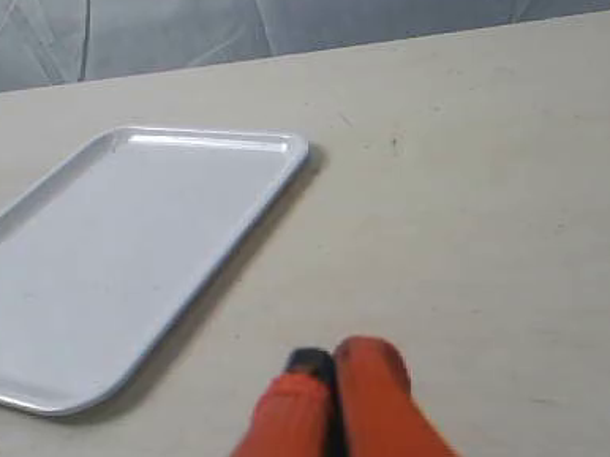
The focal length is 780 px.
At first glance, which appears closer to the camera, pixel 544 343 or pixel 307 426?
pixel 307 426

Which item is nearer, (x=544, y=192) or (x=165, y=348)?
(x=165, y=348)

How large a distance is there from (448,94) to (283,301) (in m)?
0.232

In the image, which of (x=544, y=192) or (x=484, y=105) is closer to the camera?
(x=544, y=192)

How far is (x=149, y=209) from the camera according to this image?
1.713 feet

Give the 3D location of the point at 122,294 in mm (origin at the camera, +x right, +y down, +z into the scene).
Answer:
(-105, 38, 454)

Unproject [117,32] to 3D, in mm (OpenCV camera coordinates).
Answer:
(-203, -213, 847)

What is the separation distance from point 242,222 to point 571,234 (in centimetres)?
19.0

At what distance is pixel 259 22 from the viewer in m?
0.802

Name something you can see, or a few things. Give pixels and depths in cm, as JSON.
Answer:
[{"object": "tray", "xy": [92, 264], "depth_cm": 48.6}]

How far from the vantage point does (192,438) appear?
358 mm

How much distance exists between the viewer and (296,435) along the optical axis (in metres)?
0.090

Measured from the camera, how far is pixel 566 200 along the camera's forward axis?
435 millimetres

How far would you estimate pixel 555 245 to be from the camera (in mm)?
406

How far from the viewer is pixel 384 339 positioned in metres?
0.380

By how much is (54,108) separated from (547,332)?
0.508 m

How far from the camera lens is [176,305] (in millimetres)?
424

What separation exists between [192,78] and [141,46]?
0.190 metres
